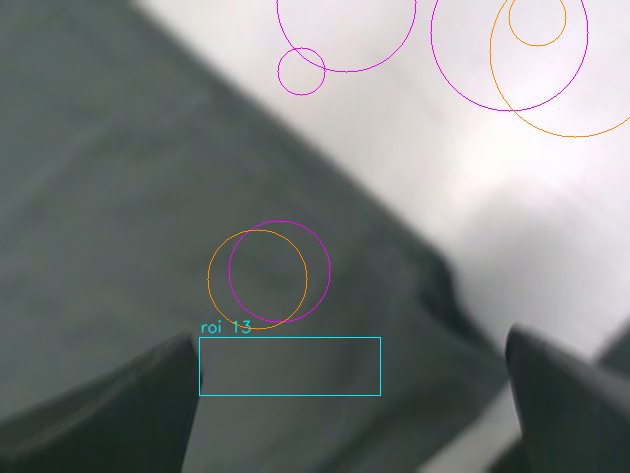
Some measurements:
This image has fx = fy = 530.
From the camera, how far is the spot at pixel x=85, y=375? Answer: 28.1 centimeters.
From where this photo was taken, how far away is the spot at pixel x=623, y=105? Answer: 19.5 centimeters.
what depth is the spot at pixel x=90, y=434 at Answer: 8.9 centimeters.
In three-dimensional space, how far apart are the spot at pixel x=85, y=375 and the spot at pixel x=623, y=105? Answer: 28.0 centimeters.
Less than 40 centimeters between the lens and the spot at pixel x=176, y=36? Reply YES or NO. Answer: YES.
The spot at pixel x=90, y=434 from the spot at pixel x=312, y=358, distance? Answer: 15.4 centimeters.
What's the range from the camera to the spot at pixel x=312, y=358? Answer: 23.7 centimeters.
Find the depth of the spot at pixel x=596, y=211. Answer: 19.7 centimeters.
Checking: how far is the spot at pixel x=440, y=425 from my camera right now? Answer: 21.7 centimeters.
